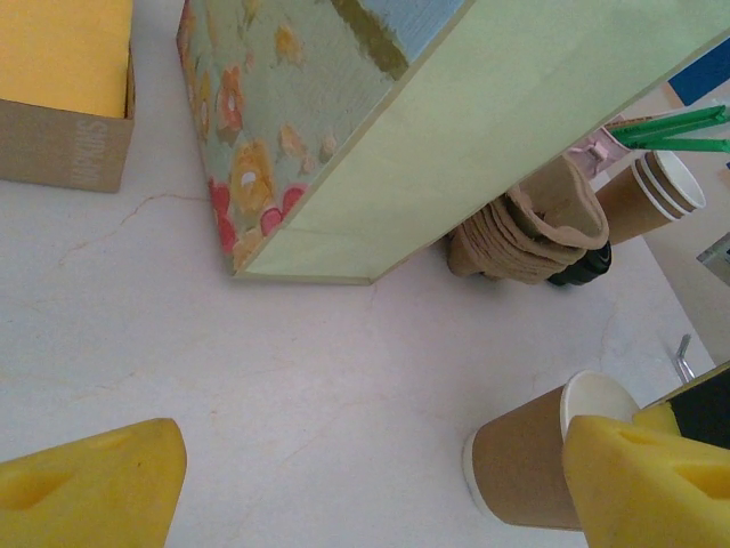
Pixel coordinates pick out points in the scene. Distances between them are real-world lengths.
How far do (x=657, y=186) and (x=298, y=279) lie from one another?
1.397 ft

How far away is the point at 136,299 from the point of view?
22.9 centimetres

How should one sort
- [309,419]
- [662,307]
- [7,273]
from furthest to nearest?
1. [662,307]
2. [309,419]
3. [7,273]

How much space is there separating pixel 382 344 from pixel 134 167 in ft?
0.624

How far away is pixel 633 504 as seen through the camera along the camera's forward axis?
7.1 cm

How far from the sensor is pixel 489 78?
17.6 centimetres

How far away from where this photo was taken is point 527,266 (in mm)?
341

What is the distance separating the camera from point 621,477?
0.243 ft

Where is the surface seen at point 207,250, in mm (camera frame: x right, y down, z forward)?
(-94, -13, 265)

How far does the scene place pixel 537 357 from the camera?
1.297 feet

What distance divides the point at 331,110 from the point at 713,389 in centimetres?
22.7

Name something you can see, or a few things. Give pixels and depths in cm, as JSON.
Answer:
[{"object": "carriers", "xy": [525, 234], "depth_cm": 32.2}, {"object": "takeout coffee", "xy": [527, 466], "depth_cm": 24.9}]

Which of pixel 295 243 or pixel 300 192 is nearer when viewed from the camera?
pixel 300 192

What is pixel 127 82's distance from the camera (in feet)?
0.811

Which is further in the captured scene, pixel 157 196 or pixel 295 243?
pixel 157 196

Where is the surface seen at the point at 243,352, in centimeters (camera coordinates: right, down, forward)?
(-6.8, 4.4, 24.9)

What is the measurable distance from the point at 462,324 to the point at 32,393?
10.96 inches

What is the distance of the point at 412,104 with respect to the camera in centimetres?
17.7
